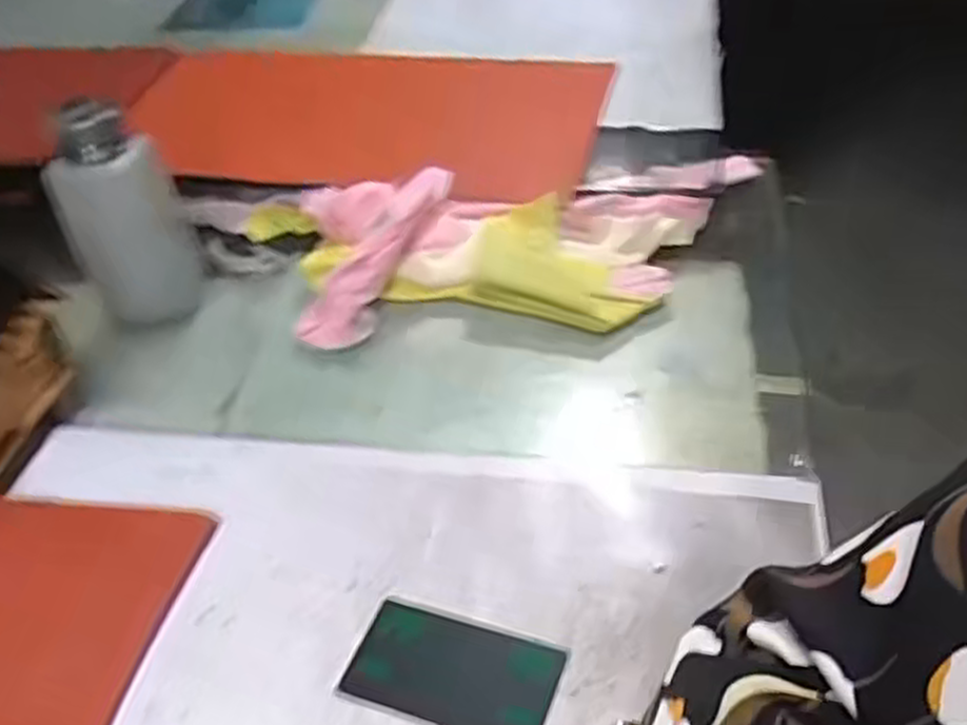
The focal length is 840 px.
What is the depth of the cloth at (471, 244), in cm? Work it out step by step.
Endpoints: (185, 207), (761, 174)
Physical span ≈ 36.7 cm
Apparent span = √((761 − 185)² + (207 − 174)²) = 577 px
Distance = focal length × physical span ÷ apparent span = 840 × 36.7 ÷ 577 = 53.4 cm
